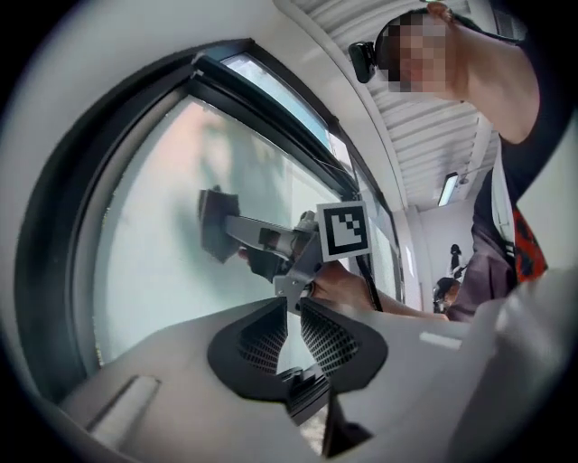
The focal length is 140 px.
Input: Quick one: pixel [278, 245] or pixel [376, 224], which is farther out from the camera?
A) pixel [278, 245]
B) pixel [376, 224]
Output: B) pixel [376, 224]
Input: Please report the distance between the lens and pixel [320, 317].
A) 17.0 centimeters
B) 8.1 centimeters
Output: B) 8.1 centimeters
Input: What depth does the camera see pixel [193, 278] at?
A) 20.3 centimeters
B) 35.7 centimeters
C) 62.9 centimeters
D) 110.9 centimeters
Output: A) 20.3 centimeters
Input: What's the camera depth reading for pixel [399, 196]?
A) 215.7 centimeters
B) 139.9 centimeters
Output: A) 215.7 centimeters
